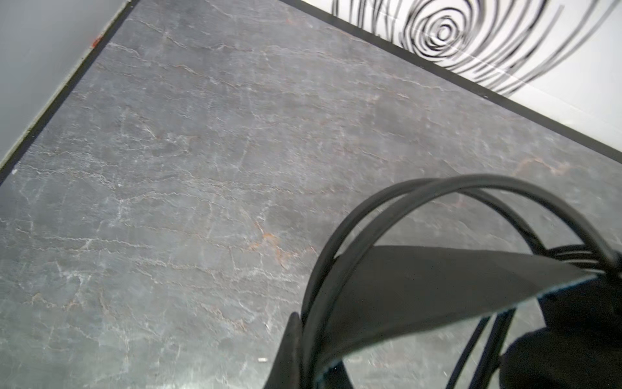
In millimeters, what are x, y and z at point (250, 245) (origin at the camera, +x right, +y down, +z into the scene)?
(-63, 48, 232)

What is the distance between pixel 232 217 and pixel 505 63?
42.5 cm

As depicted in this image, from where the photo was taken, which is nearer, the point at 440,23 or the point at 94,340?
the point at 94,340

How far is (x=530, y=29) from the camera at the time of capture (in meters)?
0.27

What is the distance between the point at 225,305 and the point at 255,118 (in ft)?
0.65

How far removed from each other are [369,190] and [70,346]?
32.5 cm

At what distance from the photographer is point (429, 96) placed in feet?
0.99

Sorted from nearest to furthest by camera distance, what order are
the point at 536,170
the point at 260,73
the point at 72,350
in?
the point at 72,350 → the point at 260,73 → the point at 536,170

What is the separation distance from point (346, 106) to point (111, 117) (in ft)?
0.90

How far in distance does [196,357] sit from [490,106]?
46.6cm

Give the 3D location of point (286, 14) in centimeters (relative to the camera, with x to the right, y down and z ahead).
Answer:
(-3.1, -23.8, 30.1)

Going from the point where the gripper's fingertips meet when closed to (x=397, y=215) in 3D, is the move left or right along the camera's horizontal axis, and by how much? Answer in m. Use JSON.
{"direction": "right", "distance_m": 0.033}

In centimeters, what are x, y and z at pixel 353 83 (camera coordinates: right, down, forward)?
(6.0, -14.3, 29.1)

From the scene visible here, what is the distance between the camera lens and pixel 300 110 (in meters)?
0.27

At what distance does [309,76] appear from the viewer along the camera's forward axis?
0.933ft

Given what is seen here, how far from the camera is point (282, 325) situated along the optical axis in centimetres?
22.0

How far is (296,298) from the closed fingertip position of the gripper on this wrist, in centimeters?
14.1

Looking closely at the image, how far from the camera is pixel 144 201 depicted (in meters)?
0.23

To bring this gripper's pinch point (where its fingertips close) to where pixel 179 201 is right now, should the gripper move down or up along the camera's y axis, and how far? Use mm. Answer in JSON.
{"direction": "up", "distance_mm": 48}

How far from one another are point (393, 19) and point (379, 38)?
2.7cm

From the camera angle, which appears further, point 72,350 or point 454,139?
point 454,139

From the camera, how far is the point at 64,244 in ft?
0.69

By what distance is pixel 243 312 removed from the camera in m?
0.22

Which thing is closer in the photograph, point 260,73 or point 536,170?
point 260,73

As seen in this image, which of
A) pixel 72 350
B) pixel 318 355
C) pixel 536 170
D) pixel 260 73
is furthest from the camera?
pixel 536 170

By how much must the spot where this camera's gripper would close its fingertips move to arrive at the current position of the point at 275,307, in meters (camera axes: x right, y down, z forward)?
(-0.033, 0.054, 0.129)

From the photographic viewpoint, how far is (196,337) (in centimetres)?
20.9
